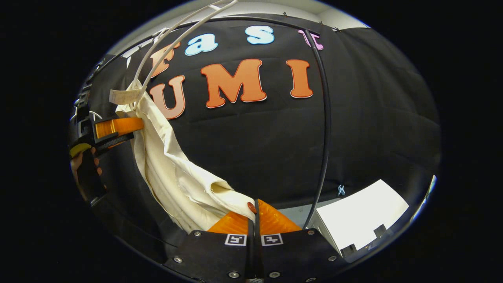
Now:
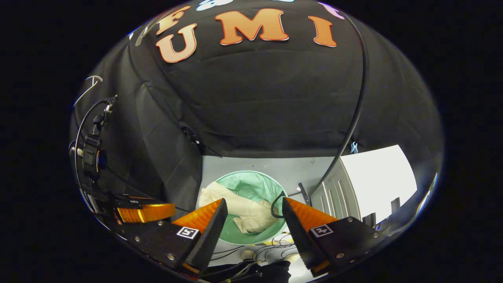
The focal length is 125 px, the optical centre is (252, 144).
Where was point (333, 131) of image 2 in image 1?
[317, 181]
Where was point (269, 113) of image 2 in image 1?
[253, 173]
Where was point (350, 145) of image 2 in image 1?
[337, 188]
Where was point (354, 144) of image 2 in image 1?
[341, 186]
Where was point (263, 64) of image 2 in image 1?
[245, 129]
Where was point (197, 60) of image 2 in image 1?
[187, 122]
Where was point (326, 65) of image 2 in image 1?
[304, 121]
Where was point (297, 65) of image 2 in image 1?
[276, 127]
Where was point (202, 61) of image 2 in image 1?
[192, 123]
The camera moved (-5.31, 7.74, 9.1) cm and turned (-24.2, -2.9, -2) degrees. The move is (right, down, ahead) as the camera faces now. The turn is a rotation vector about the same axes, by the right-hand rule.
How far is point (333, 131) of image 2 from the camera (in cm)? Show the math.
Match in image 1: (317, 181)
Lens distortion: too large to triangulate
Depth ≈ 74.1 cm
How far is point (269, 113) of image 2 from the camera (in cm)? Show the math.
Match in image 1: (253, 173)
Lens distortion: too large to triangulate
Depth ≈ 69.6 cm
